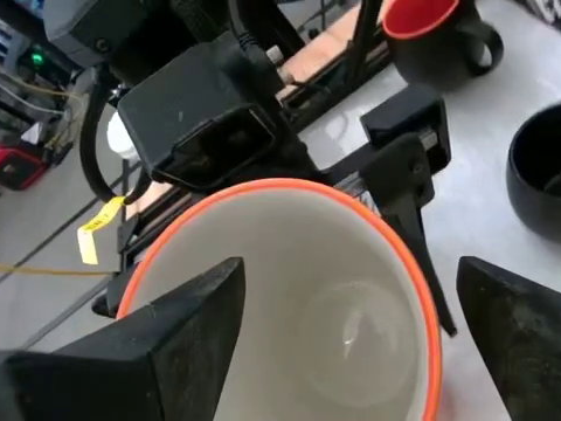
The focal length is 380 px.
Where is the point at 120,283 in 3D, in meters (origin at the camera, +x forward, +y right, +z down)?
(0.185, -0.075, 0.035)

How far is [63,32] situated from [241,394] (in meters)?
0.17

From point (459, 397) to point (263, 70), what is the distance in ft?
1.06

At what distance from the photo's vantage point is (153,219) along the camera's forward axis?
0.71m

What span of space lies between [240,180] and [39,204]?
3.78 metres

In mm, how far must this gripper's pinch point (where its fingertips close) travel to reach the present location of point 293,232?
31

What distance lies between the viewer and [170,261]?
0.12m

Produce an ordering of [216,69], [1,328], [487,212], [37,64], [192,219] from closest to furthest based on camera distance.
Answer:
1. [192,219]
2. [216,69]
3. [487,212]
4. [1,328]
5. [37,64]

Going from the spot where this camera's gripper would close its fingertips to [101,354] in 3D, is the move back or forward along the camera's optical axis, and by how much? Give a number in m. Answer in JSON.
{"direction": "back", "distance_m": 0.049}

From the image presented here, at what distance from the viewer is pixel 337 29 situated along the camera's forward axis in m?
0.61

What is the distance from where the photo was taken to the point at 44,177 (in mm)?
3561

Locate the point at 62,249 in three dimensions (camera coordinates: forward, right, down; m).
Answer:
(2.757, -1.500, 0.273)

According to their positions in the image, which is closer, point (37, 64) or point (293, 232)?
point (293, 232)

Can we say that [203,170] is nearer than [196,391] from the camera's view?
No

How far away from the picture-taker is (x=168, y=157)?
14.6cm

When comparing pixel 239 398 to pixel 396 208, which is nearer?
pixel 239 398

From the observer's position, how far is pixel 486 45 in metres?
0.37

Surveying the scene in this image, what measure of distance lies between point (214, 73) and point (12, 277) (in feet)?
11.71

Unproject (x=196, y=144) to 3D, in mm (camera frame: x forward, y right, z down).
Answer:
(148, -31, -25)

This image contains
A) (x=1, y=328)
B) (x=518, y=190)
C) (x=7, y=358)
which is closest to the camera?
(x=7, y=358)

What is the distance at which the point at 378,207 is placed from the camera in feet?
0.54

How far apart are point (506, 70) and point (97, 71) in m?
0.43

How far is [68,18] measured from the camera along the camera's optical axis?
17.0 cm

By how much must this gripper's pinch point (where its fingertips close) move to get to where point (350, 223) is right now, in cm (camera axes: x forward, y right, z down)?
(0.7, 0.1, -1.6)

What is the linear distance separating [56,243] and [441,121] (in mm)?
3174

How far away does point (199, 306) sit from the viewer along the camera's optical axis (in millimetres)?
76

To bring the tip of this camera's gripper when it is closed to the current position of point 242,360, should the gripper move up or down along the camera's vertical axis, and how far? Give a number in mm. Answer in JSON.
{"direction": "down", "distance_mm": 35}
